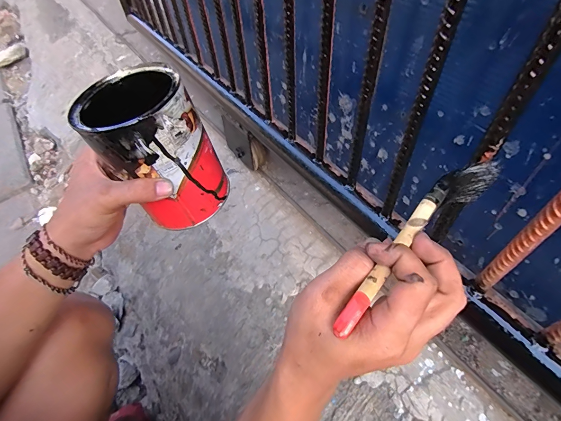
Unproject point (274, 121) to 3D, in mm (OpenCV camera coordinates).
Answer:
(-10, -139, 490)

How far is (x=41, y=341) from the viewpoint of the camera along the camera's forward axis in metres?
0.302

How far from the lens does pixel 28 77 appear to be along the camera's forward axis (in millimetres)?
1418

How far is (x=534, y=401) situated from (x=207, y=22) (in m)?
0.690

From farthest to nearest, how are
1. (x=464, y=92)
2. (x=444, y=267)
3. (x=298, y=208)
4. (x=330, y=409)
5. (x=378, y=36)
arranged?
(x=298, y=208)
(x=330, y=409)
(x=464, y=92)
(x=378, y=36)
(x=444, y=267)

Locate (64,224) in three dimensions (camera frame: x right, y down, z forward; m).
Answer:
(-0.189, 0.013, 0.270)

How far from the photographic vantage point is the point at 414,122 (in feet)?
0.896

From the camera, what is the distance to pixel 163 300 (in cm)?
60.4

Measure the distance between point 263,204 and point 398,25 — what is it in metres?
0.351

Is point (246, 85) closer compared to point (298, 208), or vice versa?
point (246, 85)

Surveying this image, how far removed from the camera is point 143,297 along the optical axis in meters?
0.634

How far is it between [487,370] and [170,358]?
48.6 cm

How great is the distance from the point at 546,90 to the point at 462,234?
196 mm

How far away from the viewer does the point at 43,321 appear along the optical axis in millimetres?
286

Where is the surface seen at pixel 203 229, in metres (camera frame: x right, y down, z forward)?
(-0.153, 0.037, 0.619)

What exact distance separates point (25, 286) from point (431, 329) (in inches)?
12.77

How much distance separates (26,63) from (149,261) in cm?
145.7

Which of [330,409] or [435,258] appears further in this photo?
[330,409]

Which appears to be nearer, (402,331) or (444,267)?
(402,331)

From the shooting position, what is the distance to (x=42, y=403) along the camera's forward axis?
29.7cm

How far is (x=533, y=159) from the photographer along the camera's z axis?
30.8cm

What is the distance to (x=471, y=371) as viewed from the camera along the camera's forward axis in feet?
1.305

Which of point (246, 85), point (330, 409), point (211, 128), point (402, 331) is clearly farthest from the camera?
point (211, 128)
